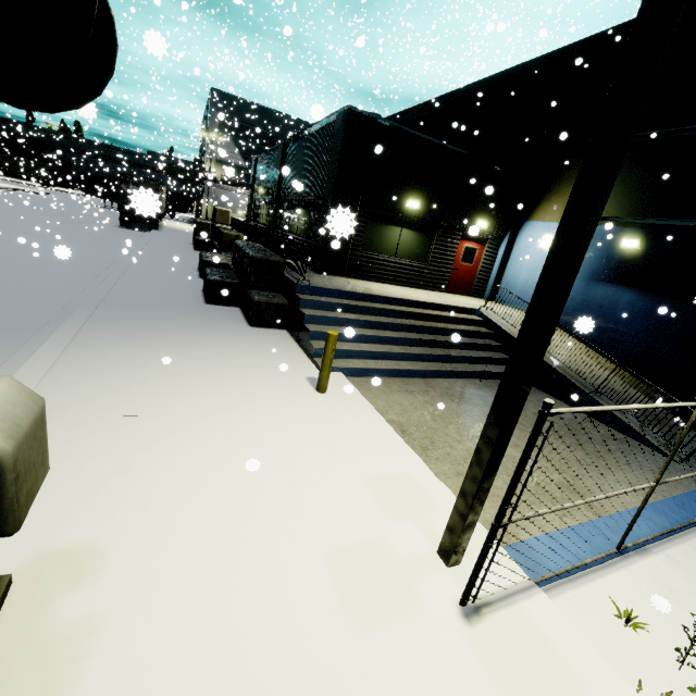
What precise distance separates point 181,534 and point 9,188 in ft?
180

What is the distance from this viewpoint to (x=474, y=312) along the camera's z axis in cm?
1205

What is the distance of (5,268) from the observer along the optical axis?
1079 cm

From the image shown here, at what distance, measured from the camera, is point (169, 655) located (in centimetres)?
231

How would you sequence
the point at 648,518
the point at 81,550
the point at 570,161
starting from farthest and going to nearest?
the point at 570,161
the point at 648,518
the point at 81,550

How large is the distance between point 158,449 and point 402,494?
9.82 feet

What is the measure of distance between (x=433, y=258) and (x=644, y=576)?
11.6m

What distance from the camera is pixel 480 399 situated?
8172 millimetres

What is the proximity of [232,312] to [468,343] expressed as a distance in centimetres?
707

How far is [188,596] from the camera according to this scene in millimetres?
2682

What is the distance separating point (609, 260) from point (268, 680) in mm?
14069

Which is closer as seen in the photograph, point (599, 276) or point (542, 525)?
point (542, 525)

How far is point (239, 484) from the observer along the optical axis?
3.88 meters

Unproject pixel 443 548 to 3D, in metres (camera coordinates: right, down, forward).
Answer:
(0.95, 2.00, 3.47)

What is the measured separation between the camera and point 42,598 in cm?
246

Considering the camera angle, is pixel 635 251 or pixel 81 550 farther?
pixel 635 251

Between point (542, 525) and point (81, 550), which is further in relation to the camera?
point (542, 525)

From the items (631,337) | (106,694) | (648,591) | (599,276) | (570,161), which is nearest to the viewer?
(106,694)

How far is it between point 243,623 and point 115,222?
3620 centimetres

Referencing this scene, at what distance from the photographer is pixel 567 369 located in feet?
31.8

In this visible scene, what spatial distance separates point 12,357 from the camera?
19.0 feet

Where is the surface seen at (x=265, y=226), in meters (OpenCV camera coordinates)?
(-4.87, -7.19, 20.62)

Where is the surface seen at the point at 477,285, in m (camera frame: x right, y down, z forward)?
(5.69, -2.74, 15.25)
